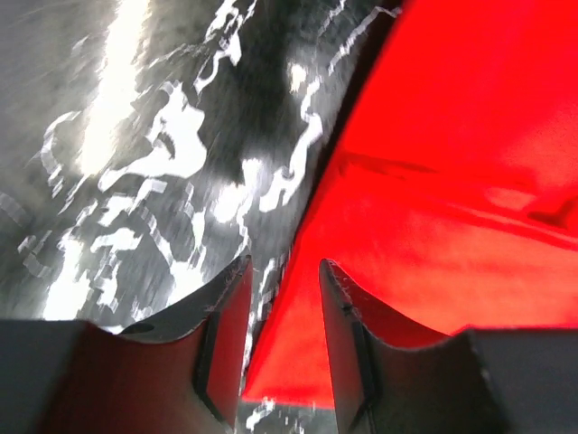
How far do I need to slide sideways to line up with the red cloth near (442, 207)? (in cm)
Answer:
7.9 right
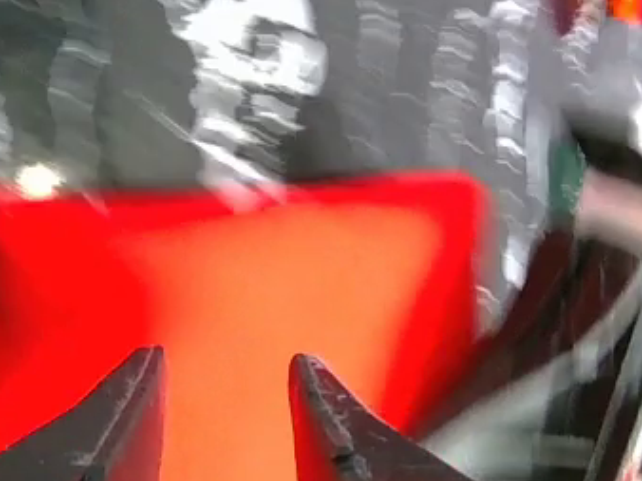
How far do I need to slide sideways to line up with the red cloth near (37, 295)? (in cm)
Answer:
4.9 left
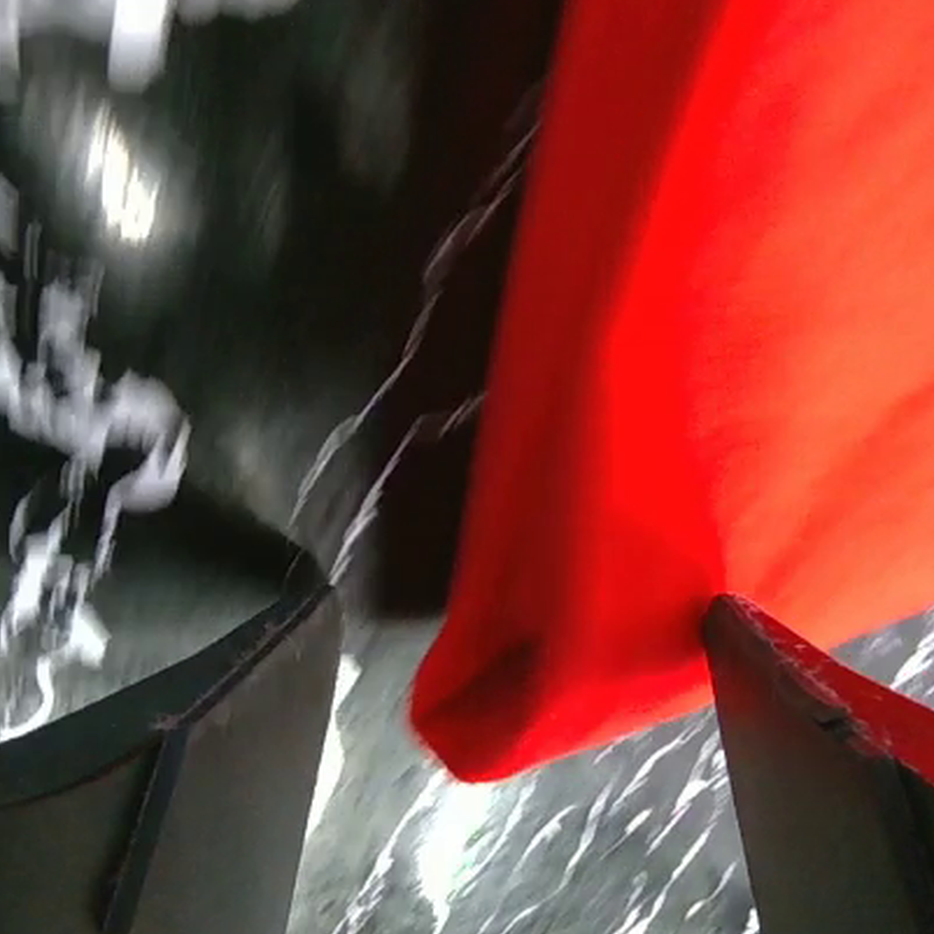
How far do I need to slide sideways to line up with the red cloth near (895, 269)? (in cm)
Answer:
6.7 right
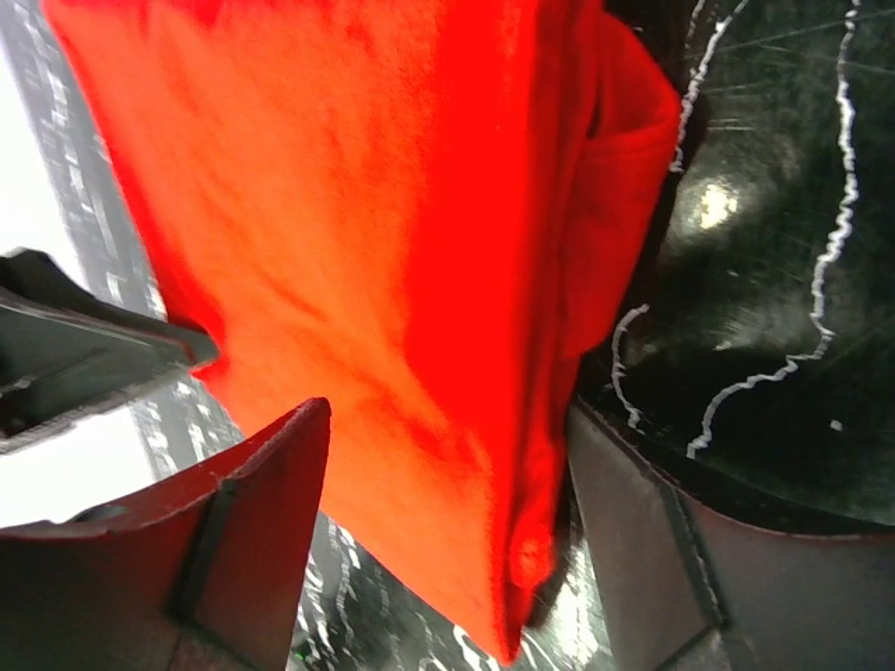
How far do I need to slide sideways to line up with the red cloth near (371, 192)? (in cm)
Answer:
2.0 left
